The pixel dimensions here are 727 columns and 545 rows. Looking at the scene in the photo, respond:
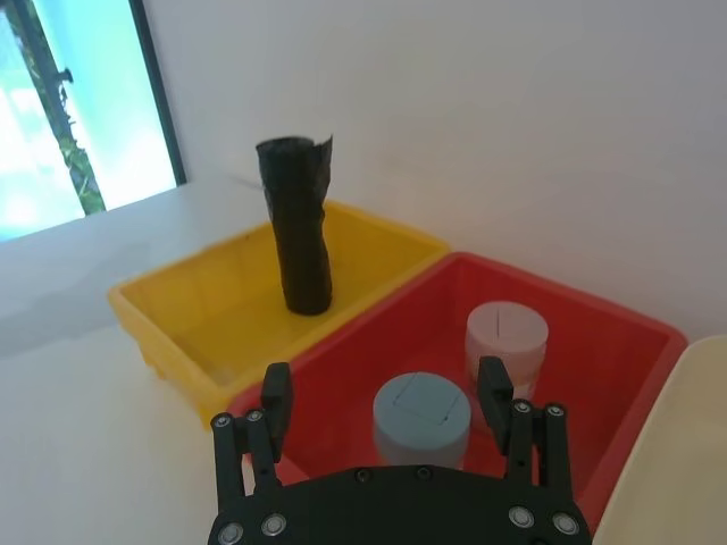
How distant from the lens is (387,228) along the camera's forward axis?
437 mm

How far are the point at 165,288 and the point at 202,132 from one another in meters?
0.458

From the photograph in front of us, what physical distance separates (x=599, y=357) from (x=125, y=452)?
1.119ft

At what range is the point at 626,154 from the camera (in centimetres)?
31.1

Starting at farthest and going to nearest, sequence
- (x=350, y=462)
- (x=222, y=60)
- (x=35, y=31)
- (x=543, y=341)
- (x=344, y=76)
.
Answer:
(x=35, y=31) → (x=222, y=60) → (x=344, y=76) → (x=350, y=462) → (x=543, y=341)

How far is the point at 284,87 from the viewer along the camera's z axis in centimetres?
54.7

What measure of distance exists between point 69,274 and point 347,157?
0.372m

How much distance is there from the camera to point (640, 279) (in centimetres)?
34.0

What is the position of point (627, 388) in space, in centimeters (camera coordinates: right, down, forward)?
(17.8, 7.7, 29.5)

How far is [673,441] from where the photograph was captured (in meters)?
0.269

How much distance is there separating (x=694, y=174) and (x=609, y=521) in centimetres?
23.1

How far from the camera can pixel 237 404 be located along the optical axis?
0.255m

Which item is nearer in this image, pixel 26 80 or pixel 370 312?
pixel 370 312

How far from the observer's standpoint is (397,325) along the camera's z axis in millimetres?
338

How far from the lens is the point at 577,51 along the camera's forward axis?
11.91 inches

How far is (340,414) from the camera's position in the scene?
0.316m

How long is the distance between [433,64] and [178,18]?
0.489 meters

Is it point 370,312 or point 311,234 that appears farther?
point 311,234

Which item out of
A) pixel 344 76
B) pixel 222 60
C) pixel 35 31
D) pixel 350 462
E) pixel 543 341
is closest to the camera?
pixel 543 341

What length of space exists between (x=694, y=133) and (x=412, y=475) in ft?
0.955

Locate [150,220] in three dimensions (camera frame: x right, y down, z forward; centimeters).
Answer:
(-30.8, -7.7, 65.4)

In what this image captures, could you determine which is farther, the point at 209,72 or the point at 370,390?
the point at 209,72

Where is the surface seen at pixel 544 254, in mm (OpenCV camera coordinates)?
(160, -16, 388)
